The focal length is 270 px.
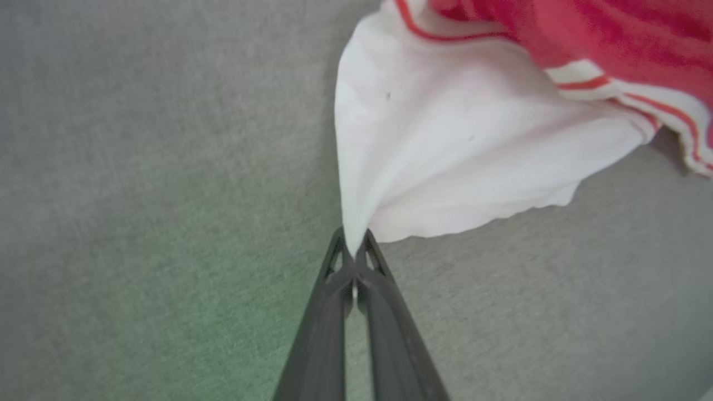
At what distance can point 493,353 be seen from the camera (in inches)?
6.02

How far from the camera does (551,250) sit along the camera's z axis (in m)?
0.16

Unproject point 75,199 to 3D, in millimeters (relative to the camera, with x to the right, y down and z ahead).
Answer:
(-143, 3, 136)

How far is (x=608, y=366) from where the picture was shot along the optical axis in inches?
6.58

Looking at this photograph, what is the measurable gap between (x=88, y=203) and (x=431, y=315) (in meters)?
0.19

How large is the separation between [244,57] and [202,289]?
129 mm

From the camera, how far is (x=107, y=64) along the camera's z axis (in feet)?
0.49

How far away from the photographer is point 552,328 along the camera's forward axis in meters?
0.16

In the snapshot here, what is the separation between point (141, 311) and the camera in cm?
13.3

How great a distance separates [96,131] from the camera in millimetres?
142

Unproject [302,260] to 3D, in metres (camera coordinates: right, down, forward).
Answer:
(-0.027, 0.036, 0.145)

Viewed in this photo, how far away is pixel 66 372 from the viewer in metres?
0.12

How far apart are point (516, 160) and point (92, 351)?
0.24m

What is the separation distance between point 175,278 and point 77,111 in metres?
0.11

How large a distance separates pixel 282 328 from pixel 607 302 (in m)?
0.20

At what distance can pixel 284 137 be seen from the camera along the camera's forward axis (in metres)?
0.15

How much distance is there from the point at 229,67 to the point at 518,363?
0.780ft

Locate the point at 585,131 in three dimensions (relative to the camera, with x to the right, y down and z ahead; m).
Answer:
(0.140, -0.037, 0.163)

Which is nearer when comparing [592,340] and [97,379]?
[97,379]
